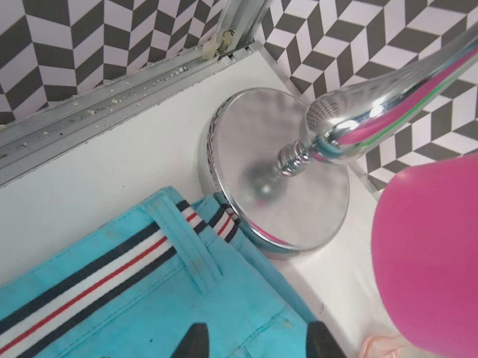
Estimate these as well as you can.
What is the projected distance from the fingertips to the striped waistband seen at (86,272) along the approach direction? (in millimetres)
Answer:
about 60 mm
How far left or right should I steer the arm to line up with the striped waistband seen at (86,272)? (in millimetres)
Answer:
left 93 mm
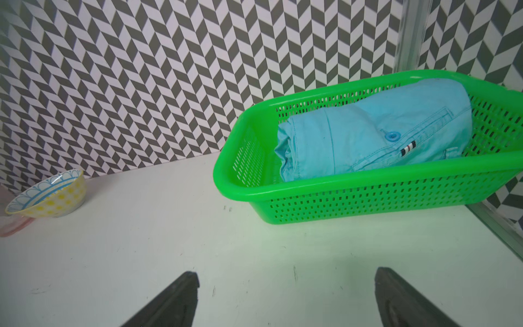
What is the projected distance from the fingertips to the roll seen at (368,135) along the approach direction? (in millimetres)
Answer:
about 149 mm
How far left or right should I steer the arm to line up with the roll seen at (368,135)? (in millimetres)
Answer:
right 109 mm
